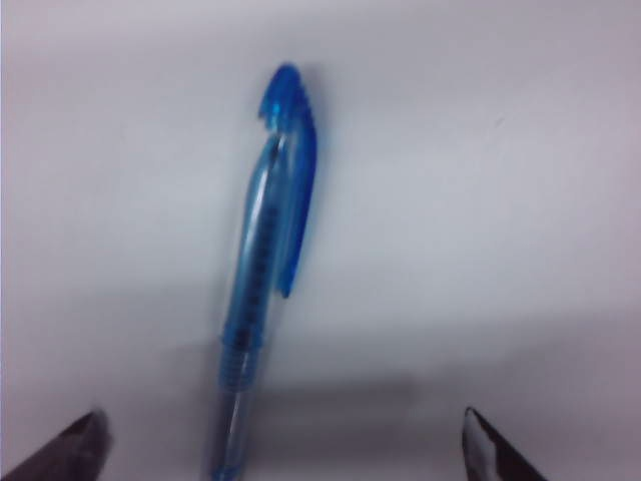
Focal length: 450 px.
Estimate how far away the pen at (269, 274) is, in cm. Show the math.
True size ≈ 1.6 cm
Edges: (235, 269), (294, 279)
Apparent size = √((294 − 235)² + (279 − 269)²) = 60 px
Distance = focal length × true size / apparent size = 450 × 1.6 / 60 = 12.0 cm
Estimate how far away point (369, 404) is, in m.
0.133
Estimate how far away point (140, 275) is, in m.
0.131
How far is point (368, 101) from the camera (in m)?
0.116
